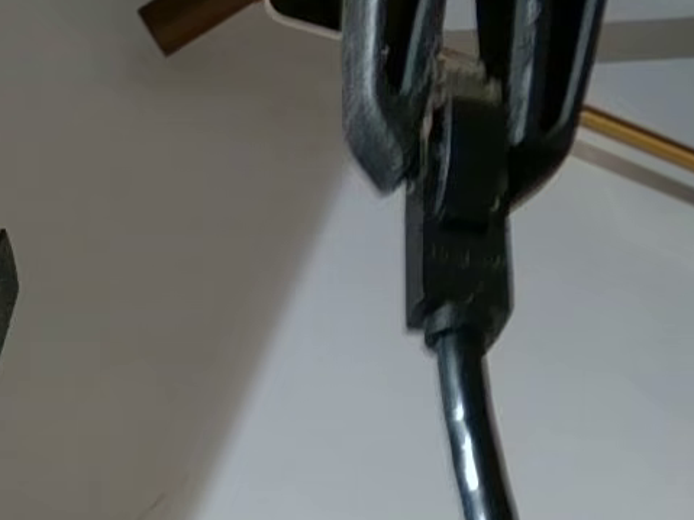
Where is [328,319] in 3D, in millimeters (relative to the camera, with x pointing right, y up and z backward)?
(-12, -32, -502)

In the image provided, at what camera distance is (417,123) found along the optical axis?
12.6cm

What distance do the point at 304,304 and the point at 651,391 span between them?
0.673ft

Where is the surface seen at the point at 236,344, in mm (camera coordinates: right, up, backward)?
(-58, -43, -478)

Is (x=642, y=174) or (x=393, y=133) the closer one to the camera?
(x=393, y=133)

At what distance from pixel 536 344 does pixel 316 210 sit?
14.5 cm

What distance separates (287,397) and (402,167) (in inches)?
13.98

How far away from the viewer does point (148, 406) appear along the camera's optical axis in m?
0.447

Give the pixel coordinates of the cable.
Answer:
(490, 496)

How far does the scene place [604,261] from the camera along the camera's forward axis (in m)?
0.579

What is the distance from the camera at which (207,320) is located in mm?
480

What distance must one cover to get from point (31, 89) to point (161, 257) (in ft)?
0.431

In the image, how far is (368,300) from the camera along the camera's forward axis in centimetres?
51.4

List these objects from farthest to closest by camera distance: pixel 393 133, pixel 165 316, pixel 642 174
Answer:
pixel 642 174 > pixel 165 316 > pixel 393 133

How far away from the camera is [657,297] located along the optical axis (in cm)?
57.5

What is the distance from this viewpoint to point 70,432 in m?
0.429

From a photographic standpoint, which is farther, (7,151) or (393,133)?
(7,151)

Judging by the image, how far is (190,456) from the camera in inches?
17.29
